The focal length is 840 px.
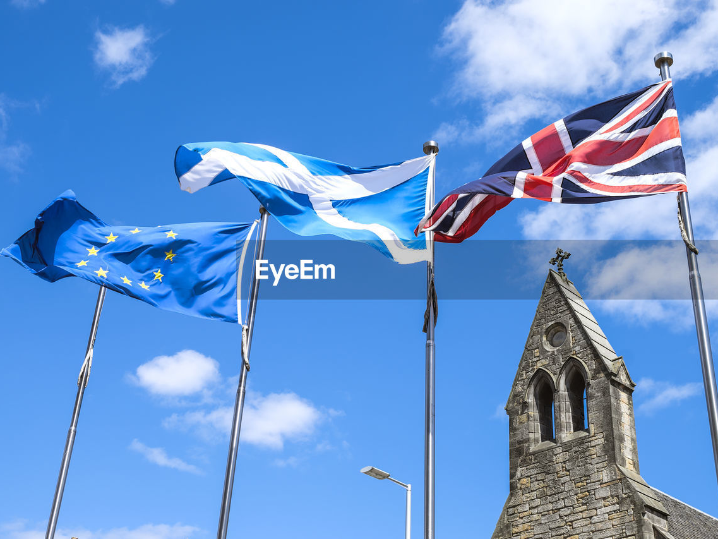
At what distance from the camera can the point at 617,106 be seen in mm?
12421

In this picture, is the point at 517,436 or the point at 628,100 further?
the point at 517,436

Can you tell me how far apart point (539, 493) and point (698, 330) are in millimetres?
9132

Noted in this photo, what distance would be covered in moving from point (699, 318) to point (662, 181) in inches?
79.0

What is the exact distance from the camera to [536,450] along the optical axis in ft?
63.5

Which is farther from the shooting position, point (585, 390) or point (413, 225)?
point (585, 390)

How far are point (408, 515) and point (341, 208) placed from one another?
32.9 feet

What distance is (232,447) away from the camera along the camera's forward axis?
42.1 feet

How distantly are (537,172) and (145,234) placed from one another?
23.8 ft

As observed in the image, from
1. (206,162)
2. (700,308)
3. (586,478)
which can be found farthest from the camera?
(586,478)

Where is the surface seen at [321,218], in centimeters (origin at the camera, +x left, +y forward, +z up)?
(60, 1322, 81)

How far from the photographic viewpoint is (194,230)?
48.9 ft

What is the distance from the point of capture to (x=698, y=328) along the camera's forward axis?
10727 mm

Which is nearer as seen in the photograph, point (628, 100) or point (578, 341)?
point (628, 100)

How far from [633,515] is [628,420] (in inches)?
94.6

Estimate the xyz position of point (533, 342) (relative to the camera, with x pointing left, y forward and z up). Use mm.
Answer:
(-4356, 20930, -1815)

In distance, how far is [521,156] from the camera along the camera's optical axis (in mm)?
12583

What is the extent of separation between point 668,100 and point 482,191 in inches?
120

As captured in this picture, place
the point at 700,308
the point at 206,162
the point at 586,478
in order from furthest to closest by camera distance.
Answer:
the point at 586,478, the point at 206,162, the point at 700,308

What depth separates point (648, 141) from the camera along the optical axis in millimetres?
12016

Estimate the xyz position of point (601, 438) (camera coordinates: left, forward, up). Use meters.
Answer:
(-5.30, 18.31, -3.69)

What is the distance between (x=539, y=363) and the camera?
67.2 ft

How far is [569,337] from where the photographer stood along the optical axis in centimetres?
2015
